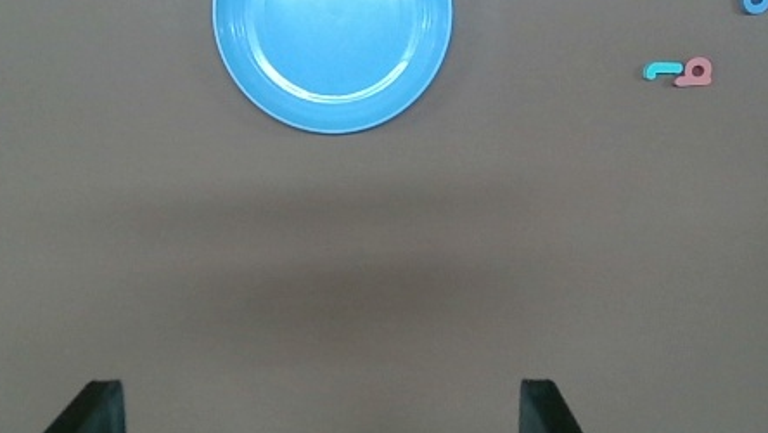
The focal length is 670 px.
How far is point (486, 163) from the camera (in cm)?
60.2
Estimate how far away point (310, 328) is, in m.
0.620
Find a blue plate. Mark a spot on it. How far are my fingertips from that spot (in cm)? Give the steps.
Where the fingertips would meet: pixel (324, 394), depth ≈ 16.4 cm
Blue plate: pixel (332, 16), depth ≈ 57.3 cm
Forward = object depth - fingertip depth = 57.3 - 16.4 = 40.9 cm
Right of the fingertips ≈ -1.9 cm
Down from the fingertips ≈ -16.8 cm
Distance = √(forward² + right² + down²) = √(40.9² + (-1.9)² + (-16.8)²) = 44.3 cm
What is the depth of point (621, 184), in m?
0.610
